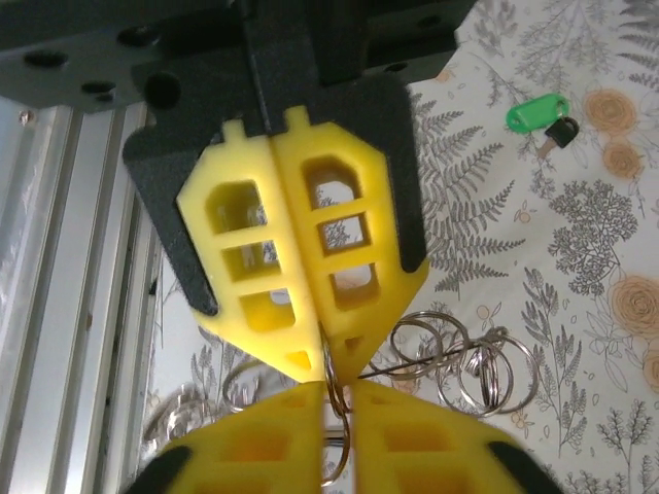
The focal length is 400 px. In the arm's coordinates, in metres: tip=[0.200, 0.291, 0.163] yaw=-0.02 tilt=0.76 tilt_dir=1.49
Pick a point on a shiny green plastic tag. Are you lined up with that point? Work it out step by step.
Shiny green plastic tag: at (536, 113)
Where the gripper would land if it went straight down: (321, 387)
Error right in the picture ≈ 0.158 m
Error up in the picture ≈ 0.185 m
Picture right, in the arm's axes = (cos(yaw), sin(yaw)) = (cos(-0.02), sin(-0.02)) = (1.000, -0.020)
Picture up, in the arm's axes = (-sin(yaw), cos(yaw)) = (0.020, 1.000)
Move = error right * picture right + error up * picture up = 0.158 * (1.000, -0.020) + 0.185 * (0.020, 1.000) = (0.162, 0.182) m
Target = tip + move = (0.200, 0.291) + (0.162, 0.182) = (0.362, 0.473) m
Length of the move = sqrt(0.162^2 + 0.182^2) = 0.244 m
Lined up (within 0.02 m)? 0.244 >= 0.02, so no
